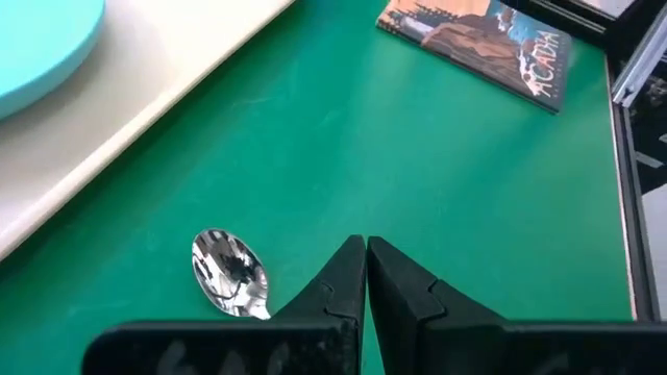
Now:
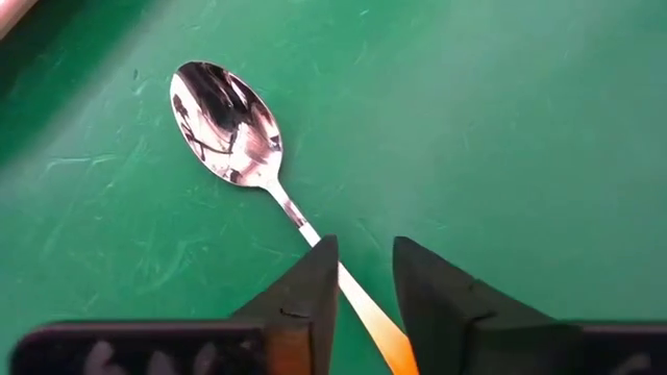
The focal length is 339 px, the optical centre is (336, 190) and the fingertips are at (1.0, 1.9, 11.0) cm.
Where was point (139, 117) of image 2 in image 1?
[153, 267]
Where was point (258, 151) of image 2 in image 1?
[256, 289]
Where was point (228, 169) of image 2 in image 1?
[234, 306]
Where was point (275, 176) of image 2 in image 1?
[264, 306]
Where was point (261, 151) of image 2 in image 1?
[257, 289]
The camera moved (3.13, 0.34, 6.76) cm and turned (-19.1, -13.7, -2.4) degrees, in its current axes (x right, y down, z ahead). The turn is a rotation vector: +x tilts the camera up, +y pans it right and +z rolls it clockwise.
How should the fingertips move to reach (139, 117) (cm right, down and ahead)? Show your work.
Match in image 1: (153, 267)
Lens distortion: small
Corrected for the turn = (153, 267) rotated by (19.1, 13.7, 2.4) degrees = (249, 145)
Disparity in x = 249 - 139 = 110 px
Pixels from centre = 249 - 336 = -87 px
Depth = (focal length * move right - pixels from centre * move ahead) / disparity = (339 * 3.13 - (-87) * 6.76) / 110 = (1061.07 - (-588.12)) / 110 = 1649.19 / 110 = 15.0 cm
Right of the camera = (x - centre x) * depth / focal length = (139 - 336) * 15.0 / 339 = -8.7 cm
Down from the camera = (y - centre y) * depth / focal length = (117 - 190) * 15.0 / 339 = -3.2 cm
From the fingertips = (right, down, depth) - fingertips = (-8.7, -3.2, 15.0) - (1.0, 1.9, 11.0) = (-9.7, -5.1, 4.0) cm
Between the fingers? no
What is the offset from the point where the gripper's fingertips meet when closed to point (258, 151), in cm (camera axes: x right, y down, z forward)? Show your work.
Match in image 1: (256, 289)
Lens distortion: small
Corrected for the turn = (256, 289) rotated by (19.1, 13.7, 2.4) degrees = (339, 170)
Disparity in x = 339 - 258 = 81 px
Pixels from centre = 339 - 336 = 3 px
Depth = (focal length * move right - pixels from centre * move ahead) / disparity = (339 * 3.13 - 3 * 6.76) / 81 = (1061.07 - 20.28) / 81 = 1040.79 / 81 = 12.8 cm
Right of the camera = (x - centre x) * depth / focal length = (258 - 336) * 12.8 / 339 = -2.9 cm
Down from the camera = (y - centre y) * depth / focal length = (151 - 190) * 12.8 / 339 = -1.5 cm
From the fingertips = (right, down, depth) - fingertips = (-2.9, -1.5, 12.8) - (1.0, 1.9, 11.0) = (-3.9, -3.4, 1.8) cm
Between the fingers? no
